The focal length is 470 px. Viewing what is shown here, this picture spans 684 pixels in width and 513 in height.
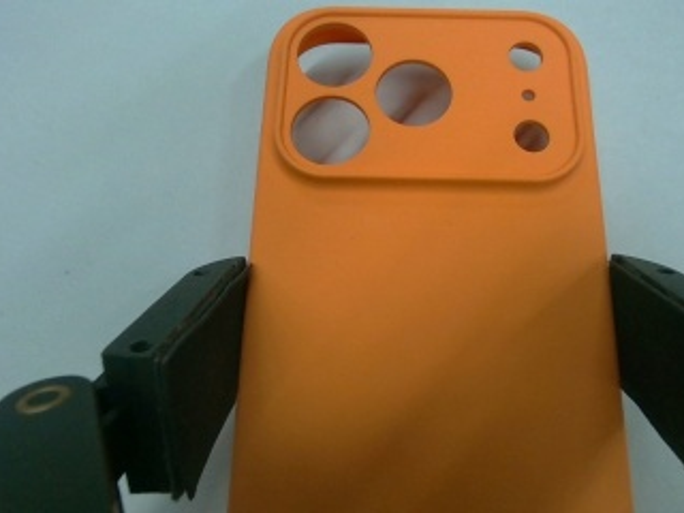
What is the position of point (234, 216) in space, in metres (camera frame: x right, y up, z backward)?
(-0.026, 0.009, -0.114)

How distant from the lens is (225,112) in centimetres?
12.1

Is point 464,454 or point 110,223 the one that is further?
point 110,223

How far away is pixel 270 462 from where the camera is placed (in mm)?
79

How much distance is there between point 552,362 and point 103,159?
114mm

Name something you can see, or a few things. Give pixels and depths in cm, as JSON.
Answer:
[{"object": "orange rubbery phone case", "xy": [428, 353], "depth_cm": 8.0}]

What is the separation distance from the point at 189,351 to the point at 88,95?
94 mm

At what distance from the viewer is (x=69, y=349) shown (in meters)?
0.108

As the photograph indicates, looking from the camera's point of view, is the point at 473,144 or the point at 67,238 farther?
the point at 67,238

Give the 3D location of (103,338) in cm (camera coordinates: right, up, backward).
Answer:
(-5.3, -1.8, -10.8)

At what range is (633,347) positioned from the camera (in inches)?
2.97

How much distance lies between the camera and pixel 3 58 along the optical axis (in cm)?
13.2

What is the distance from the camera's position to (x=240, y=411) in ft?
0.268

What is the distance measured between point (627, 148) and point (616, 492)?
80 millimetres

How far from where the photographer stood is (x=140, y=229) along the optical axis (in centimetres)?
11.5

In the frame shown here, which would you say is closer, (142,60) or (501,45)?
(501,45)

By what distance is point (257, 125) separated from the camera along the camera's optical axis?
0.393ft

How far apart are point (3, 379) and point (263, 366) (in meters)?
0.066
